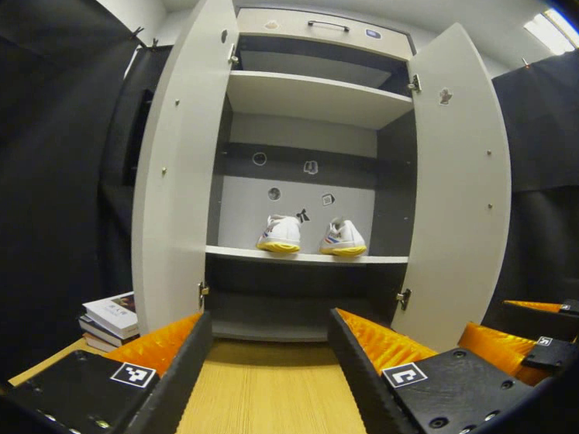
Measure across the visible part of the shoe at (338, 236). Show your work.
Physical size ≈ 7.9 cm
Edge pixels: (325, 235), (362, 239)
Apparent size = √((362 - 325)² + (239 - 235)²) = 37 px
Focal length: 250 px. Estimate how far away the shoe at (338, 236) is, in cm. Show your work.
Distance from the camera = focal length × physical size / apparent size = 250 × 7.9 / 37 = 53.4 cm
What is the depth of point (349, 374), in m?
0.095
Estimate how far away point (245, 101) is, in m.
0.671
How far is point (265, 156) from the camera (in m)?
0.790
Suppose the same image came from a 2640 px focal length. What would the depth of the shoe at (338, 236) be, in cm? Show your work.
Distance from the camera = focal length × physical size / apparent size = 2640 × 7.9 / 37 = 563.7 cm
